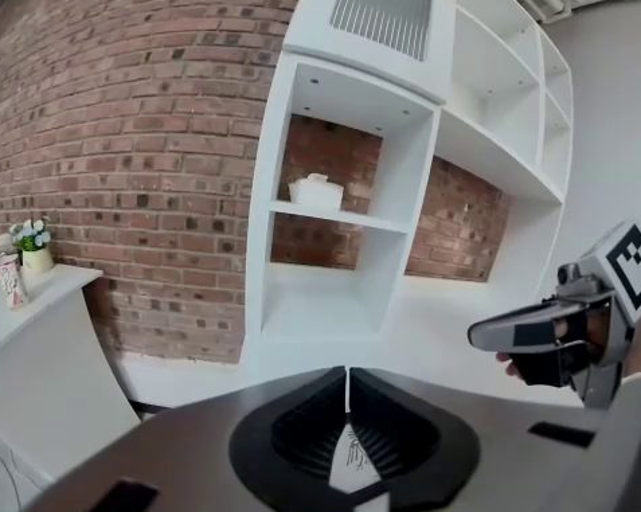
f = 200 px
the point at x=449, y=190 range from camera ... 708 millimetres
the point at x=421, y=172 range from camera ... 342 millimetres
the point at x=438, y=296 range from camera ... 724 millimetres
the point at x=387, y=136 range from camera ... 490 millimetres
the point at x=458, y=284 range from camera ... 733 millimetres
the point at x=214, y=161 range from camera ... 547 millimetres
